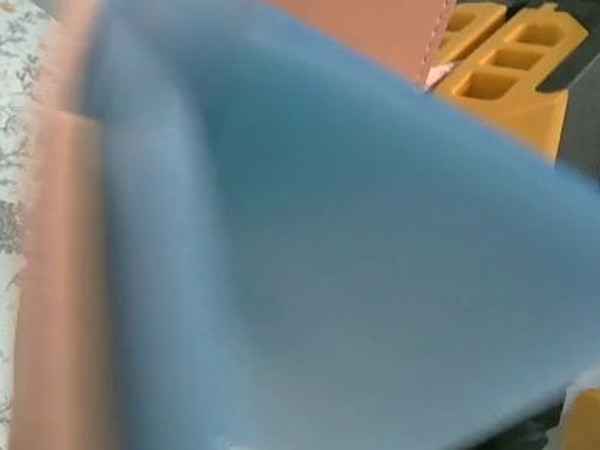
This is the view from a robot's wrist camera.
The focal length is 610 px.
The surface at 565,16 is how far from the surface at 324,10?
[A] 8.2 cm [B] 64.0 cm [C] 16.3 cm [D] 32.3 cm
A
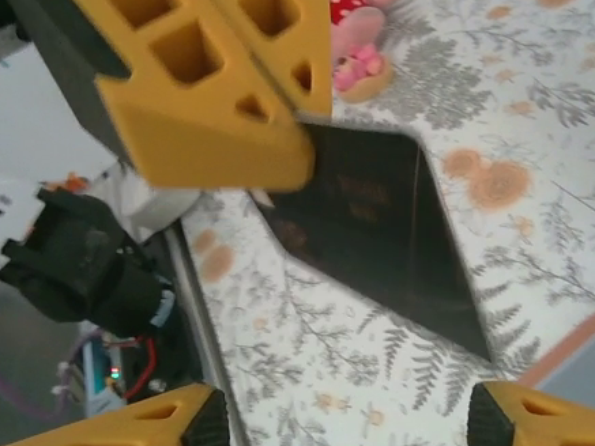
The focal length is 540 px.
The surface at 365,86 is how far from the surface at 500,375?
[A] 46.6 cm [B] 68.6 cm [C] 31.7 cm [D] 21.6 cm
C
